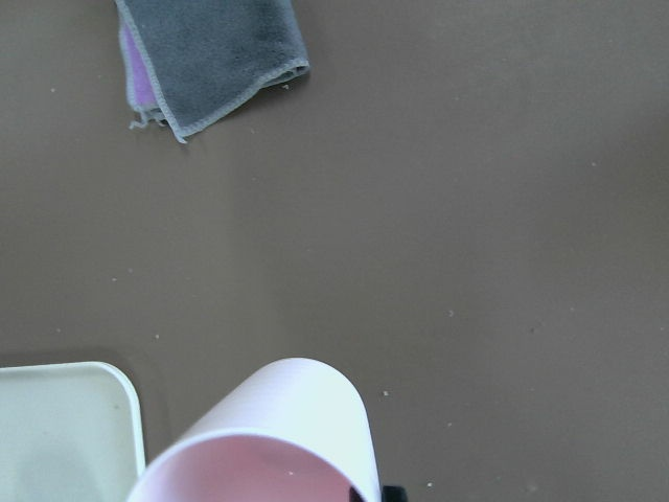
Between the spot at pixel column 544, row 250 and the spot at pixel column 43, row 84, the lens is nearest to the spot at pixel column 544, row 250.
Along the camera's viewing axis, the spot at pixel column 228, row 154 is 0.333 m out.
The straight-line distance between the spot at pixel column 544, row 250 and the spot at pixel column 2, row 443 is 0.420 m.
